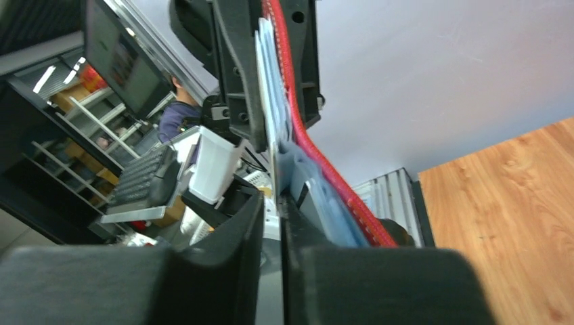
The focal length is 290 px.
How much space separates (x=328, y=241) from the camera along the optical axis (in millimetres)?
83

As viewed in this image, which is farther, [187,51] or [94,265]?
[187,51]

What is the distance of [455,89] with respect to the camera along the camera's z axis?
0.582 metres

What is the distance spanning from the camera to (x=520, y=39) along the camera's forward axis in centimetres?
51.2

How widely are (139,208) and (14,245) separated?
3910 mm

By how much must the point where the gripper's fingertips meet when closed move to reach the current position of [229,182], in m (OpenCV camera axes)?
(-0.080, 0.014, 0.306)

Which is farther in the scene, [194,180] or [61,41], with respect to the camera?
[61,41]

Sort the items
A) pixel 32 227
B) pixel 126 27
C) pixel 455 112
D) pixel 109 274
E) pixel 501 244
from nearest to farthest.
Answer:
pixel 109 274 < pixel 501 244 < pixel 126 27 < pixel 455 112 < pixel 32 227

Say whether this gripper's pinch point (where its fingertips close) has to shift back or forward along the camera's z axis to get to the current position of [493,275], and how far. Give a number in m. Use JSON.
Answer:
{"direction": "forward", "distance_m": 0.277}

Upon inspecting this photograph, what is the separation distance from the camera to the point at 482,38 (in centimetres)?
52.3

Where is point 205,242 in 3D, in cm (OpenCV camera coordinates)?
(-2.3, 2.4, 8.4)

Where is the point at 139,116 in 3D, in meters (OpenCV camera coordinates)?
(-0.369, -0.114, 0.740)

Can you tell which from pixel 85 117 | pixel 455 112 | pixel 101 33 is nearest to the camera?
pixel 101 33

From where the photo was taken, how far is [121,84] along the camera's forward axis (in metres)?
0.669

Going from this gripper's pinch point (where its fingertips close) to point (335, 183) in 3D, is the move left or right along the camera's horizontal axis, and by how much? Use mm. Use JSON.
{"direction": "right", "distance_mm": 26}

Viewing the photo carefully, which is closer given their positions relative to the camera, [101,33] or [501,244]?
[501,244]

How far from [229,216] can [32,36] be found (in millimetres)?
4645

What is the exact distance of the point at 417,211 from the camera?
24.07 inches

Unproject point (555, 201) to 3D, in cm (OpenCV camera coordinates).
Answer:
(42.0, 6.3, 44.7)

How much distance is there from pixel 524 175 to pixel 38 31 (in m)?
4.902

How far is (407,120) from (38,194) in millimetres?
4765

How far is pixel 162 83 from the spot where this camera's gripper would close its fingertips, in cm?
46.2

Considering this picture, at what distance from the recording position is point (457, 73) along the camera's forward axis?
565 millimetres

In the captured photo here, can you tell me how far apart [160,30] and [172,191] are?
0.349 metres

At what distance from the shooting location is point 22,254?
3.4cm

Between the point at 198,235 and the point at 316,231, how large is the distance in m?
0.924

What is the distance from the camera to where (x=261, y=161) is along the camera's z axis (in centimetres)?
76.2
